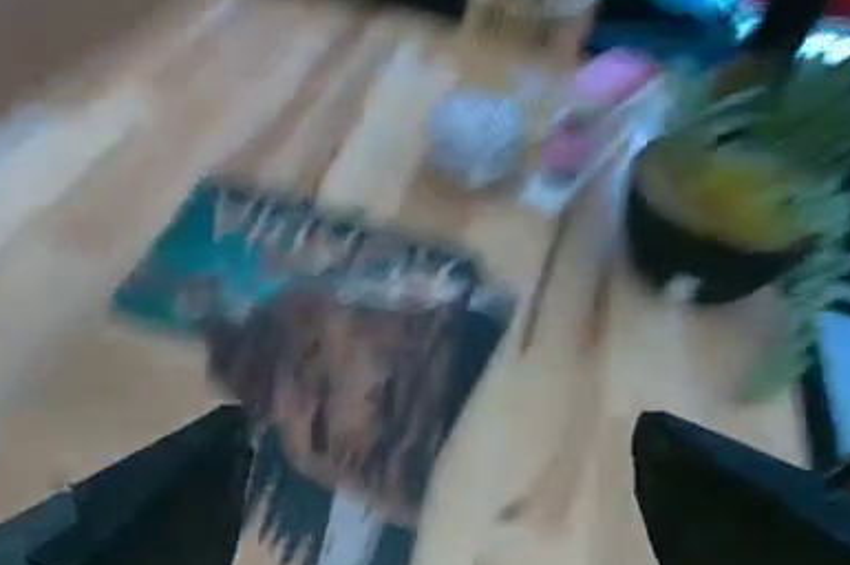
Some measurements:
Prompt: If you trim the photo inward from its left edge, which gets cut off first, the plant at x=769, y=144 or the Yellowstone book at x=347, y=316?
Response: the Yellowstone book

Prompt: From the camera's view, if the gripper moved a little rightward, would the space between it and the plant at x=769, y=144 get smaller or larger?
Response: smaller

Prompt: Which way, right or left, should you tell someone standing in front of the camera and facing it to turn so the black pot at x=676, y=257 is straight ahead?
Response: left

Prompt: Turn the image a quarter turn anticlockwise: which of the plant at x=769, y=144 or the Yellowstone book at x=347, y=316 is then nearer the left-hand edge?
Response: the plant

